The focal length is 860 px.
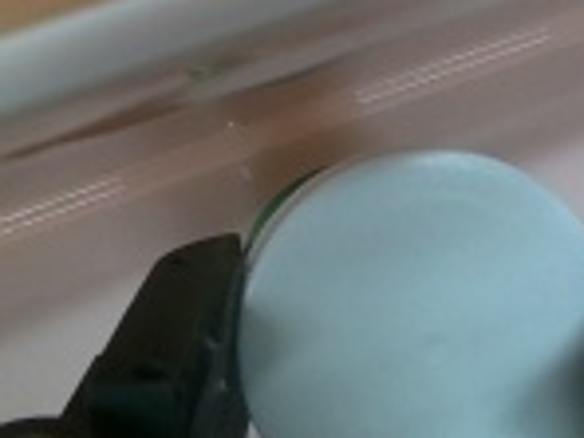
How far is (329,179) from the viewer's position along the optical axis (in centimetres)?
9.0

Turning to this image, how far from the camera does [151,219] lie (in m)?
0.158

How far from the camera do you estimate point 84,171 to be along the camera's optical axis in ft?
0.511

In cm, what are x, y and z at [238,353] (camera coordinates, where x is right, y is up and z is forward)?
(-0.6, -1.4, 9.0)

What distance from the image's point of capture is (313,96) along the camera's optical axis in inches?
6.23

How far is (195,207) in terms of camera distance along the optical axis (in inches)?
6.26

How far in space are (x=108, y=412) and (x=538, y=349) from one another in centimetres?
4.5

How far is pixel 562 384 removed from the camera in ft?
0.292

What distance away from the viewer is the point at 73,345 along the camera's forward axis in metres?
0.159

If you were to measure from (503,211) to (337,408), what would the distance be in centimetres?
2.7

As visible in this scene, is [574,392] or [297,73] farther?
[297,73]

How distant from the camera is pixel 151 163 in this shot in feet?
0.515

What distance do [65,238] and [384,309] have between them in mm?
86

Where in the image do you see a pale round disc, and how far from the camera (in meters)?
(424, 341), 0.088 meters

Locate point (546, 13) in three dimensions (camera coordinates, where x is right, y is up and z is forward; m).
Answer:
(0.048, 0.039, 0.161)

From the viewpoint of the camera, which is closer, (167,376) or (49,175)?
(167,376)

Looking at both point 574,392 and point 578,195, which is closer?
point 574,392
